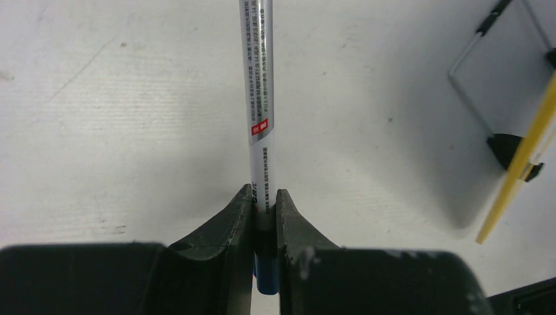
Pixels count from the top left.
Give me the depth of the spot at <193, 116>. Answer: 0.216 m
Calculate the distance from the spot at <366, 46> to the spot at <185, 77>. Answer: 0.170 m
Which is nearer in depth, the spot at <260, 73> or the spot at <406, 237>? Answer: the spot at <260, 73>
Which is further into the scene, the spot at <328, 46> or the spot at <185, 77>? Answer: the spot at <328, 46>
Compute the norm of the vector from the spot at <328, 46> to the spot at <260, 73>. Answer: 0.178 m
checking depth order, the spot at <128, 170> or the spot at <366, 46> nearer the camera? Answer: the spot at <128, 170>
